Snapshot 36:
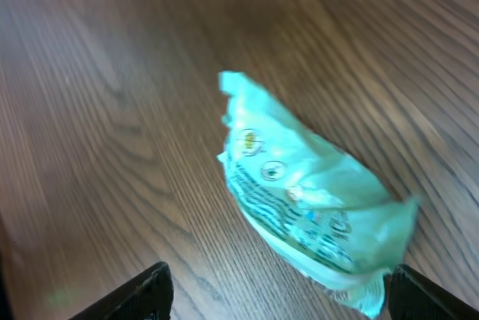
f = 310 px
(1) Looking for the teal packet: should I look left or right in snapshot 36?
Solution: right
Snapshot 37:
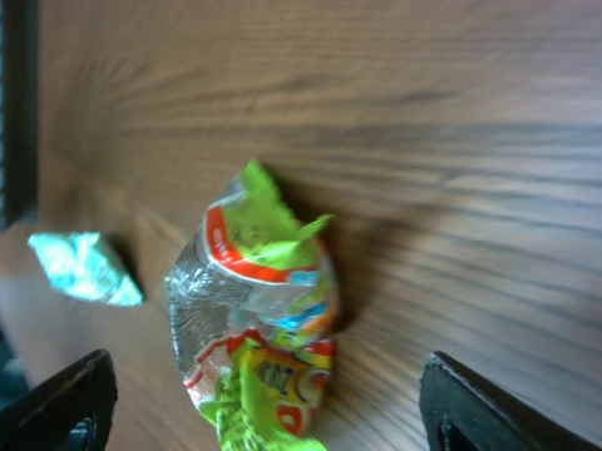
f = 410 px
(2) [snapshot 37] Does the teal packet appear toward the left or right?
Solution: left
